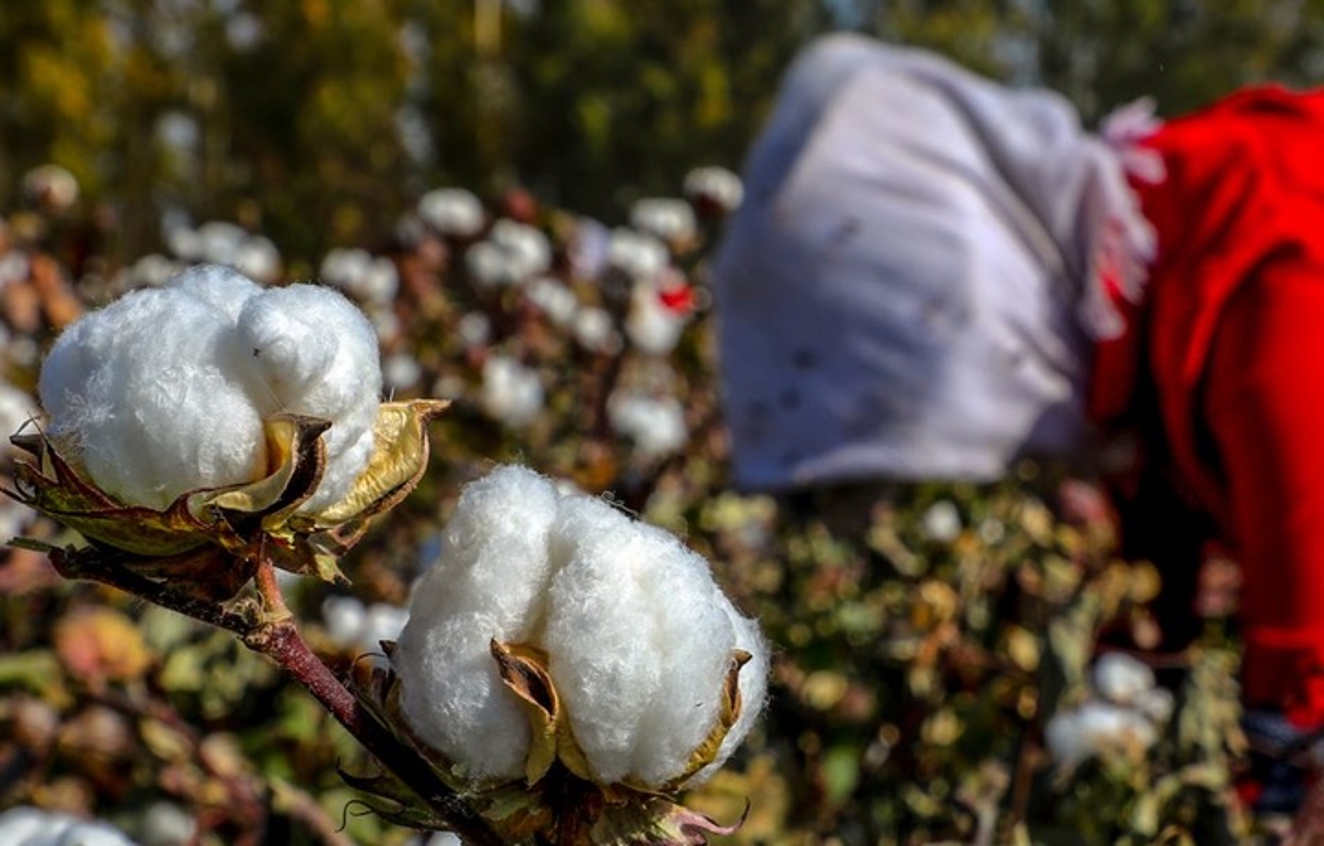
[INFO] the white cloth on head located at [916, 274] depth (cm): 151.0
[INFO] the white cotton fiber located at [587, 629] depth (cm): 48.7
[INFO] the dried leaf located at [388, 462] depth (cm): 51.1
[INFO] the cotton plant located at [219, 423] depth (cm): 47.7
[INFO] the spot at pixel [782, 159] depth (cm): 156.4
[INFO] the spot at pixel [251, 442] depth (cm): 48.1
